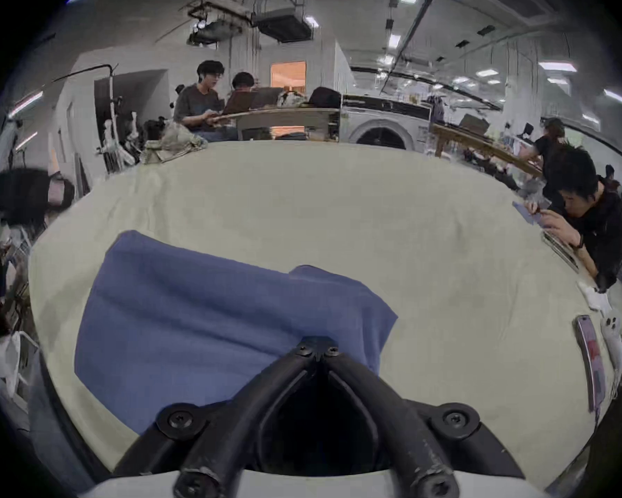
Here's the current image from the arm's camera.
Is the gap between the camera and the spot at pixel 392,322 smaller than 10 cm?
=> nope
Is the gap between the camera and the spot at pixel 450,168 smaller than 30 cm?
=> nope
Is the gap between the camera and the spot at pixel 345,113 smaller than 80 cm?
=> nope
